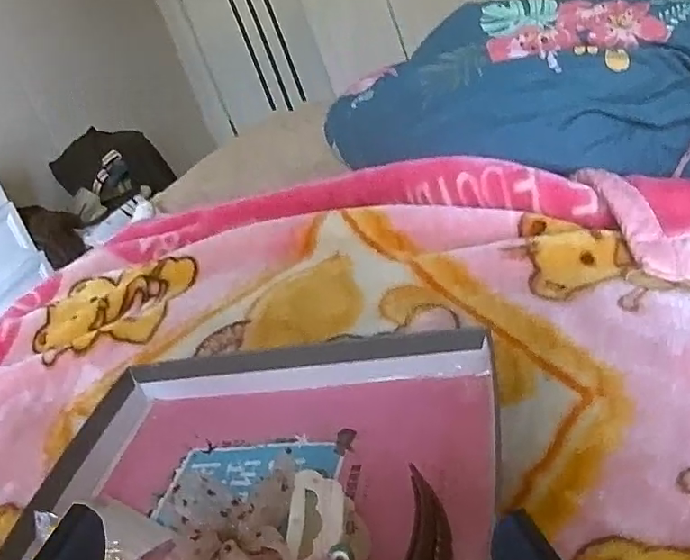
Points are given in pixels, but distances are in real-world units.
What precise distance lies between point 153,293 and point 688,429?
0.592 meters

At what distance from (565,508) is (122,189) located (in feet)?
7.304

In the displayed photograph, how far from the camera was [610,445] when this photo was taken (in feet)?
0.955

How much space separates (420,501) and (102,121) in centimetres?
274.4

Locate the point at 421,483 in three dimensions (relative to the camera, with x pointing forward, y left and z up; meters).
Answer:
(0.273, -0.041, -0.105)

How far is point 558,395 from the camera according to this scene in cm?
34.1

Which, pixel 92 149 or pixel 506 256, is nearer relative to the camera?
pixel 506 256

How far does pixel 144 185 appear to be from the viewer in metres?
2.214

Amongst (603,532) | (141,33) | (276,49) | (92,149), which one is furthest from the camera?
(276,49)

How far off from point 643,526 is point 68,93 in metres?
2.737

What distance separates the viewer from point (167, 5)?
3151mm

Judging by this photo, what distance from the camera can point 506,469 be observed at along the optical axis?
1.000 ft

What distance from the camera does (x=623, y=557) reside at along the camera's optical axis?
0.226 meters

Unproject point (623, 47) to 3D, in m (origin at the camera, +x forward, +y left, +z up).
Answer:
(0.502, -0.298, 0.259)

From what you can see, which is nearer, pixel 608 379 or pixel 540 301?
pixel 608 379

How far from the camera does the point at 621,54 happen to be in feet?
1.650

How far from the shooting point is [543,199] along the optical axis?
1.711ft

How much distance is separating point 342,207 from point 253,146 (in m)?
0.809

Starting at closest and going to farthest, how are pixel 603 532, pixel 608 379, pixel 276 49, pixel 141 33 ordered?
1. pixel 603 532
2. pixel 608 379
3. pixel 141 33
4. pixel 276 49

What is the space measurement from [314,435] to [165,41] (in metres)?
3.429

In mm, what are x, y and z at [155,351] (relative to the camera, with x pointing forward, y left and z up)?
(543, 195, -71)

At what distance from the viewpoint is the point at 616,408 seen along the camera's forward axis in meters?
0.313
